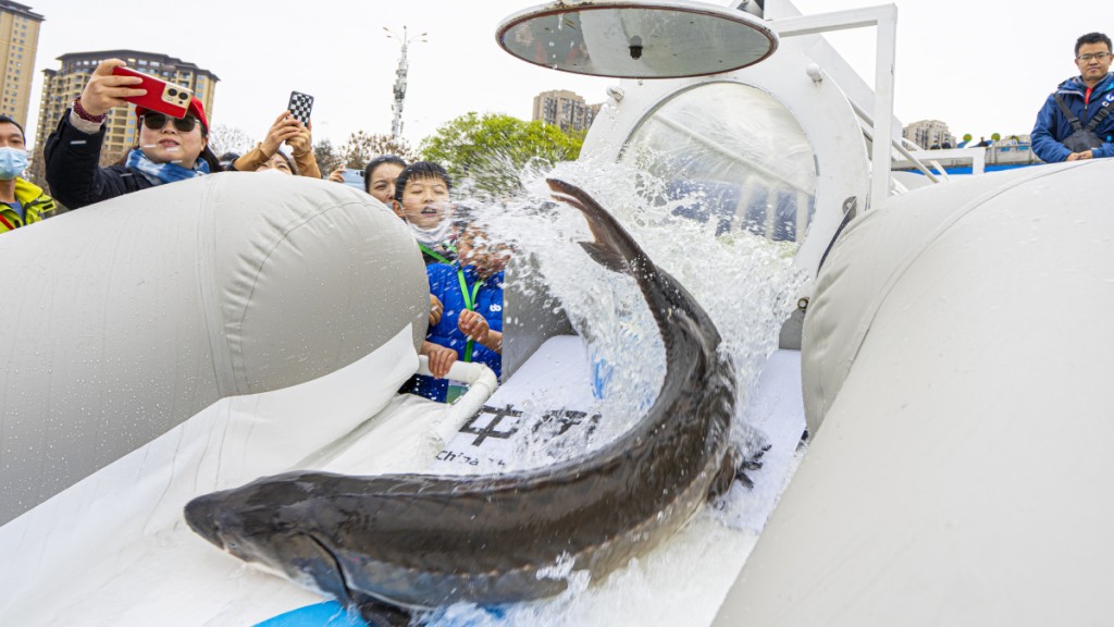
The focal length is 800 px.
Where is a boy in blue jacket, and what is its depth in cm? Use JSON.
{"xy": [465, 312], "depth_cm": 204.6}
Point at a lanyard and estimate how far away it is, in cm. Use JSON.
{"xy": [468, 306], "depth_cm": 209.1}
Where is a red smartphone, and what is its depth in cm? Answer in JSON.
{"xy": [158, 94], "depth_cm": 142.5}
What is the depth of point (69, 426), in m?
1.205
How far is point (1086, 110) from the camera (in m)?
2.527
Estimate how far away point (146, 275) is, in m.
1.306
